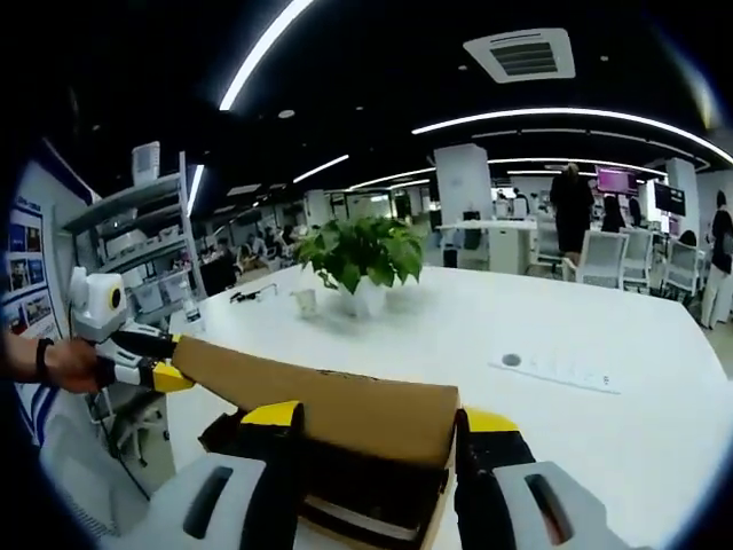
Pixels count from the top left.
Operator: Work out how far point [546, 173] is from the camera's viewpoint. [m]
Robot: 4.50 m
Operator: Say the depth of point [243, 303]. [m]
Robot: 1.07 m
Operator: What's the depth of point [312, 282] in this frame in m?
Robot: 1.25 m
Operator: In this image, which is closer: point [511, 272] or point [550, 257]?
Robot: point [550, 257]
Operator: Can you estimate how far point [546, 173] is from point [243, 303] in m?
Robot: 6.79 m
